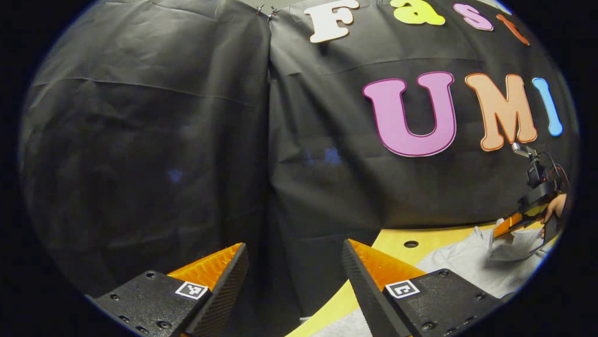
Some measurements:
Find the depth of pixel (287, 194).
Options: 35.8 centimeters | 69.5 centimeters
69.5 centimeters
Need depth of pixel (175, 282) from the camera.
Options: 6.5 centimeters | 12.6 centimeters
6.5 centimeters
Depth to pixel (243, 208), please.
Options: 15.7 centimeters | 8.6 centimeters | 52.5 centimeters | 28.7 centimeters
52.5 centimeters
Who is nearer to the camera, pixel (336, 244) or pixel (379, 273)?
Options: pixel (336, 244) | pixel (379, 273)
pixel (379, 273)
